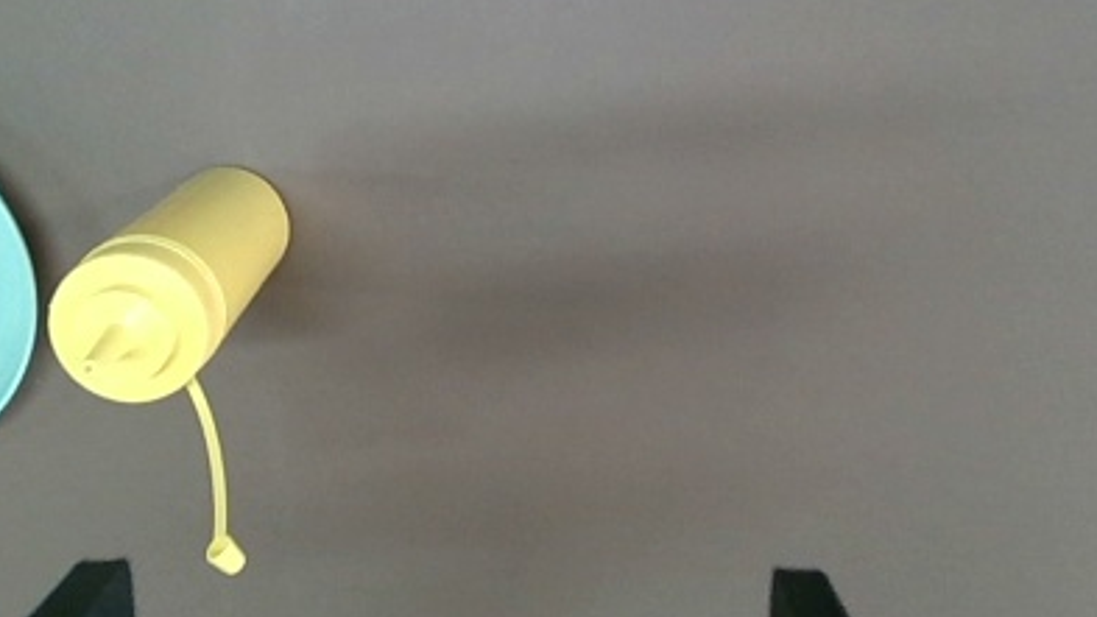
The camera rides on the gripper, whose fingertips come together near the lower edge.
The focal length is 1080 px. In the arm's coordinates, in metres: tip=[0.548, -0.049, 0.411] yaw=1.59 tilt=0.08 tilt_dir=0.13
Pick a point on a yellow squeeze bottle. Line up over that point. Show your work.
Yellow squeeze bottle: pixel (152, 302)
Where the gripper would land: (498, 155)
Offset right in the picture ≈ -0.130 m
Offset up in the picture ≈ -0.028 m
Picture right, in the arm's axes = (cos(yaw), sin(yaw)) = (cos(1.59), sin(1.59)) = (-0.019, 1.000)
Picture up, in the arm's axes = (-sin(yaw), cos(yaw)) = (-1.000, -0.019)
Move = offset right × picture right + offset up × picture up = -0.130 × (-0.019, 1.000) + (-0.028) × (-1.000, -0.019) = (0.030, -0.129) m
Goal = tip + move = (0.548, -0.049) + (0.030, -0.129) = (0.578, -0.178) m
Length of the move = √(0.030² + (-0.129)²) = 0.132 m
Lined up before the move (within 0.02 m)? 0.132 ≥ 0.02, so no
